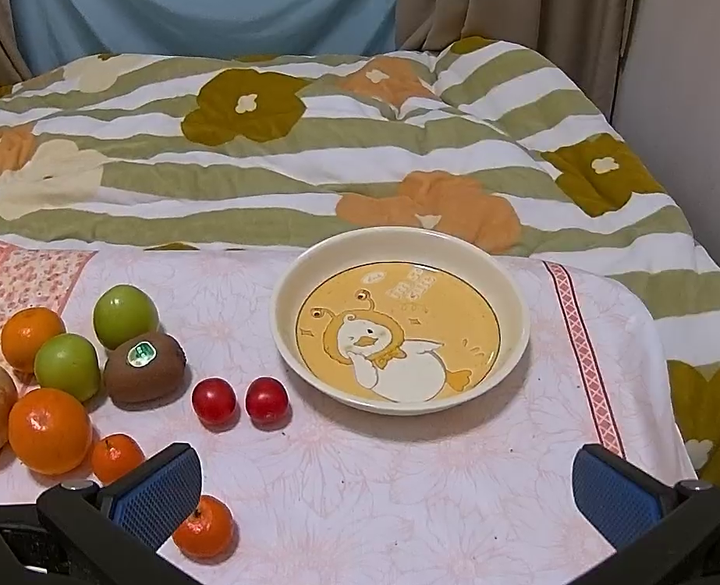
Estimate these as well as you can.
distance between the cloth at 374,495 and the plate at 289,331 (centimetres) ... 14.7
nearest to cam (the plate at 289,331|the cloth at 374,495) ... cloth
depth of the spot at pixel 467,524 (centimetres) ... 34.0
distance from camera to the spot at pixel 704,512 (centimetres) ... 7.3
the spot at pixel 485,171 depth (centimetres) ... 93.9
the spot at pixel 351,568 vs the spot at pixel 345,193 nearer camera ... spot at pixel 351,568
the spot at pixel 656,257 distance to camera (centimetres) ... 75.7
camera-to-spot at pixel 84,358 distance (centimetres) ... 39.0
